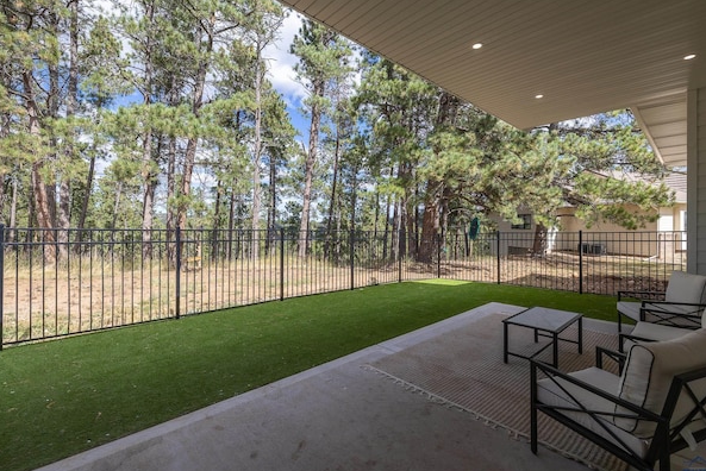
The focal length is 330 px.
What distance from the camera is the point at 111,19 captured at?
10.5 meters

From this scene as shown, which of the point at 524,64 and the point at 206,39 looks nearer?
the point at 524,64

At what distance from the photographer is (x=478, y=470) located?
1896 millimetres

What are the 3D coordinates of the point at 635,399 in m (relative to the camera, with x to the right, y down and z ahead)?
(1.32, 0.76, 1.60)

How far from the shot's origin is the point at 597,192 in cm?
950

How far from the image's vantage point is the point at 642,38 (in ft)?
12.1

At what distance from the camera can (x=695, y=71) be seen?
4.37 meters

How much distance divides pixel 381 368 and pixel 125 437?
2085 mm

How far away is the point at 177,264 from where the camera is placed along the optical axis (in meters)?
4.93

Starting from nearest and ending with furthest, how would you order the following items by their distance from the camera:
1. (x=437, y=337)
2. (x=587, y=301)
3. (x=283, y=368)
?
(x=283, y=368)
(x=437, y=337)
(x=587, y=301)

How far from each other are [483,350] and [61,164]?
11.3 m

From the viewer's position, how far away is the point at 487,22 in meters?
3.50

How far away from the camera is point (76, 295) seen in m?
6.94

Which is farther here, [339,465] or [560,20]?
[560,20]

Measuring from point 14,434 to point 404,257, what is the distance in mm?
11300

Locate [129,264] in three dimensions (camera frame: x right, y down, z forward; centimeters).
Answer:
(-753, 97, 1117)

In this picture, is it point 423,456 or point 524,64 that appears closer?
point 423,456

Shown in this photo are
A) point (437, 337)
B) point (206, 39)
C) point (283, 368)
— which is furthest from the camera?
point (206, 39)

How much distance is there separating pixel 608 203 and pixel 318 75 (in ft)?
40.9

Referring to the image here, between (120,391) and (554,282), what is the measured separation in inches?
371

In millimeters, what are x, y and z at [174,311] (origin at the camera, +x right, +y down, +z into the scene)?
(-3217, 1356, 6009)

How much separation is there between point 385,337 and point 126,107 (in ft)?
32.0

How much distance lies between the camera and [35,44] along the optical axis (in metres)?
8.21
